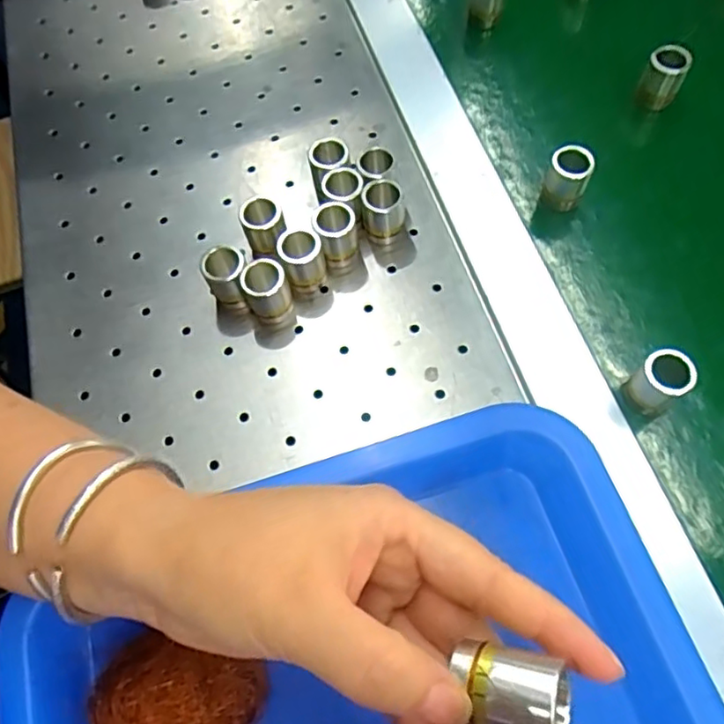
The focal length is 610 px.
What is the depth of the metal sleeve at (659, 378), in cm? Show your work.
Endpoints: (629, 403), (690, 358)
Physical size: about 3.7 cm
Apparent size = sqrt((690 - 629)^2 + (403 - 358)^2) = 76 px
Distance = focal length * physical size / apparent size = 610 * 3.7 / 76 = 29.7 cm
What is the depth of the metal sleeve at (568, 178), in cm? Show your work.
Endpoints: (581, 145), (552, 208)
Physical size: about 3.9 cm
Apparent size = sqrt((581 - 552)^2 + (208 - 145)^2) = 69 px
Distance = focal length * physical size / apparent size = 610 * 3.9 / 69 = 34.5 cm
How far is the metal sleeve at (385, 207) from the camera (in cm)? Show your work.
Endpoints: (382, 178), (384, 245)
Physical size: about 3.7 cm
Apparent size = sqrt((384 - 382)^2 + (245 - 178)^2) = 67 px
Distance = focal length * physical size / apparent size = 610 * 3.7 / 67 = 33.7 cm
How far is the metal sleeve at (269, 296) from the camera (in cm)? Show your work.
Endpoints: (255, 259), (279, 325)
Physical size: about 3.7 cm
Apparent size = sqrt((279 - 255)^2 + (325 - 259)^2) = 70 px
Distance = focal length * physical size / apparent size = 610 * 3.7 / 70 = 32.2 cm
